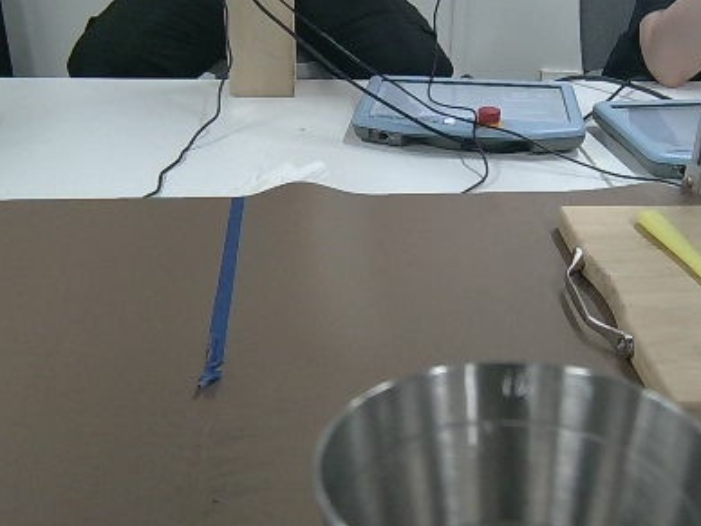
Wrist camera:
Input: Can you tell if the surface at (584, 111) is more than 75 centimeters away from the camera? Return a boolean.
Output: true
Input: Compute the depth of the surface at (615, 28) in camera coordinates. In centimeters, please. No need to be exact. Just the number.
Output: 176
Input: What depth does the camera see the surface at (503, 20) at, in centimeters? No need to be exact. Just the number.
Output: 250
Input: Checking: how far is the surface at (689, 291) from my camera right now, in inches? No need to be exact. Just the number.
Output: 20
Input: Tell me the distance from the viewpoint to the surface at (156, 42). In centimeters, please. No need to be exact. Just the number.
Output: 139
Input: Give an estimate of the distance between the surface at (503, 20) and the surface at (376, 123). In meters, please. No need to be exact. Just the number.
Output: 1.60
